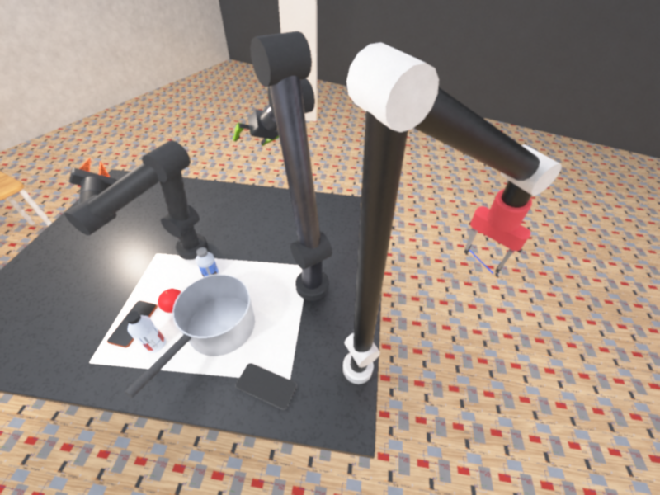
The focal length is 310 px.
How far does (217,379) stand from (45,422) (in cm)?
112.2

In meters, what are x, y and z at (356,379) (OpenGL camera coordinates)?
(0.068, -0.336, -0.802)

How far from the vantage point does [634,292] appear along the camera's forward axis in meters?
1.881

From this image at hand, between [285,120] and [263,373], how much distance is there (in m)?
0.625

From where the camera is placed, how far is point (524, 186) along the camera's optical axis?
521 mm

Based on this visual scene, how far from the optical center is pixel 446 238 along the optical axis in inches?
84.95

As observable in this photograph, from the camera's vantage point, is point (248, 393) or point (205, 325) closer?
point (248, 393)

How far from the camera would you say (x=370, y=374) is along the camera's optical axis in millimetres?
811

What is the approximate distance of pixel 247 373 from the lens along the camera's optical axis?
0.827 metres

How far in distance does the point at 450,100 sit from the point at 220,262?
3.076ft

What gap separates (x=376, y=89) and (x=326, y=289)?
2.496ft

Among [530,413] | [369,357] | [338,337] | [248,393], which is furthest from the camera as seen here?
[530,413]

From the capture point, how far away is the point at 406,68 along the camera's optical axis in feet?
0.857

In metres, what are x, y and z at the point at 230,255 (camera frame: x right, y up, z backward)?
(-0.354, -0.028, -1.118)

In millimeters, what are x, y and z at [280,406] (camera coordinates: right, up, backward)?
(-123, -391, -774)

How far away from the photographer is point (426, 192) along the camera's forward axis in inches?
98.50

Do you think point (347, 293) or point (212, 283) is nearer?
point (212, 283)

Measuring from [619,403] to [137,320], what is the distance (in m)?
2.002

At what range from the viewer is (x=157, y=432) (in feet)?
4.340

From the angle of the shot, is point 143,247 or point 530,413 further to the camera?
point 530,413

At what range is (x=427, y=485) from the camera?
122.3 cm

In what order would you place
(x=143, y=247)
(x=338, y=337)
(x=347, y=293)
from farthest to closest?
(x=143, y=247)
(x=347, y=293)
(x=338, y=337)

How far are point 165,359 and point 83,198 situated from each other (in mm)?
516
